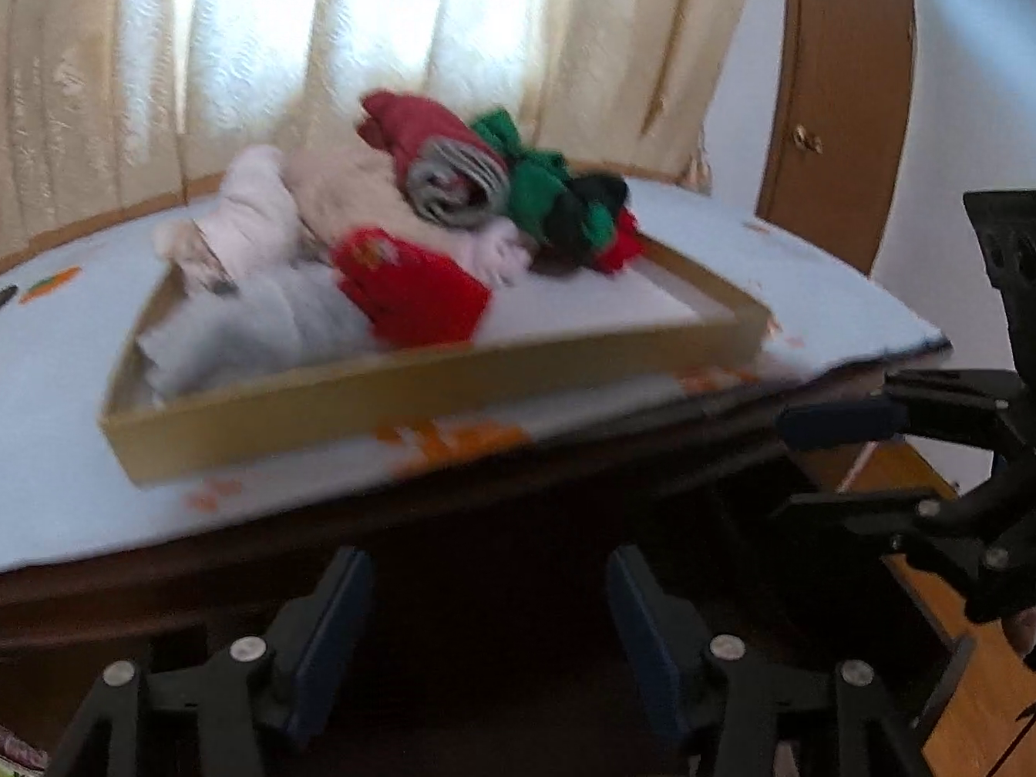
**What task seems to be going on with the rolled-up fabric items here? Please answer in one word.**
Organizing

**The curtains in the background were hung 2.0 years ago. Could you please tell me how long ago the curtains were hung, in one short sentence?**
The curtains were hung 2.0 years ago.

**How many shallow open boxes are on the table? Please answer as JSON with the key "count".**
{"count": 1}

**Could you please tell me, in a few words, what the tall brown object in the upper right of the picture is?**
A wooden door

**Jaw opening for the object at (408,291)? No need to be exact. Reply in plain English.**
Maybe 4 cm.

